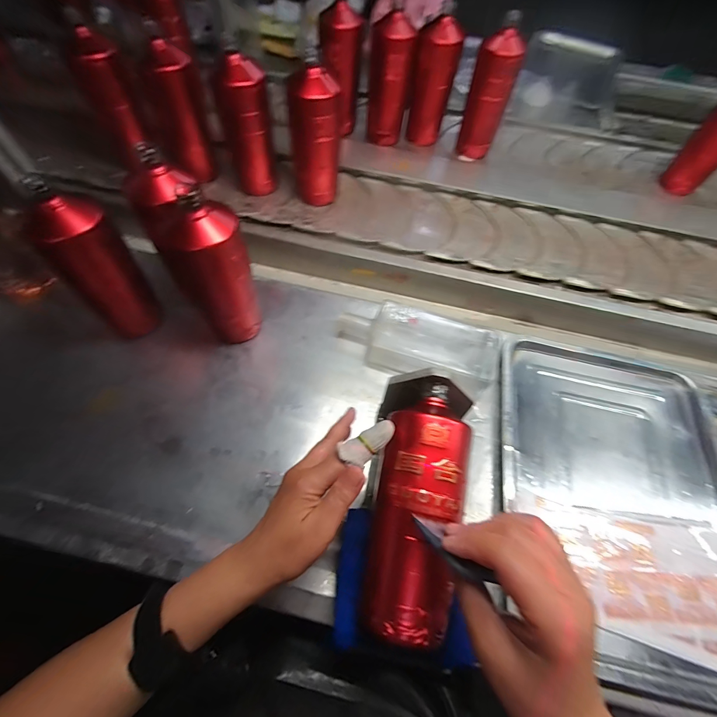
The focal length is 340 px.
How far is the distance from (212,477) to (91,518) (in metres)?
0.130

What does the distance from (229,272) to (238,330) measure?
0.109 metres

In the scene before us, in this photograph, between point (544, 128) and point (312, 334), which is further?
point (544, 128)

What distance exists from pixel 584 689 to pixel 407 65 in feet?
2.813

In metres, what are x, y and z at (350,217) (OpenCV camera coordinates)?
(-0.016, -0.261, 0.632)

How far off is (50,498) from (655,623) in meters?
0.662

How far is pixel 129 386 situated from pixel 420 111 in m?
0.740

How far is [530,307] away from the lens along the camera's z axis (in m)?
0.581

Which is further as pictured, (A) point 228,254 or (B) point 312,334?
(B) point 312,334

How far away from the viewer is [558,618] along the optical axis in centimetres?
18.1

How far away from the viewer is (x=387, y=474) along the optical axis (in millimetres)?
315

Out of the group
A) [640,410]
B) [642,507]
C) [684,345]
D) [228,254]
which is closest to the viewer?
[228,254]

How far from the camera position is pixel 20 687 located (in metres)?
0.250

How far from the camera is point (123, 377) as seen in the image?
0.474 m

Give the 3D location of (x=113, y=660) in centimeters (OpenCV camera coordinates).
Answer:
(-17.8, 22.0, 24.9)

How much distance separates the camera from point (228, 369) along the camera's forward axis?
0.483m

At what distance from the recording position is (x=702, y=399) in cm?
49.0

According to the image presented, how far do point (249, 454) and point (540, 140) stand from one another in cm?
91.5

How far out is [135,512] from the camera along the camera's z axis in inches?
14.86

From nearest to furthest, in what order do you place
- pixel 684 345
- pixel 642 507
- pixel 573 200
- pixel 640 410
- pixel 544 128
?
pixel 642 507, pixel 640 410, pixel 684 345, pixel 573 200, pixel 544 128

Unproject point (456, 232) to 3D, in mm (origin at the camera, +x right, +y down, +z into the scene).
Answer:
(176, -227, 615)

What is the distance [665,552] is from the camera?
1.282ft

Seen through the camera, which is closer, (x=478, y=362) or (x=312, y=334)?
(x=478, y=362)
